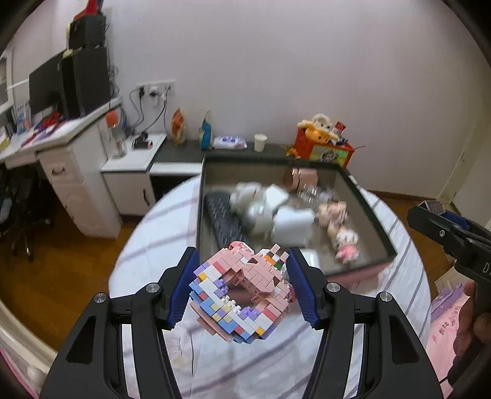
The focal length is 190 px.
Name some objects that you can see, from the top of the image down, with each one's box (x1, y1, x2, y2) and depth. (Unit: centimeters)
orange toy box: [294, 127, 355, 168], 100.2 cm
white paper cup: [254, 134, 267, 152], 104.8 cm
open storage box: [197, 152, 396, 285], 34.8 cm
white plush toy: [230, 182, 265, 215], 25.7 cm
black remote control: [204, 192, 249, 248], 26.8 cm
pink plush doll: [336, 245, 359, 265], 24.1 cm

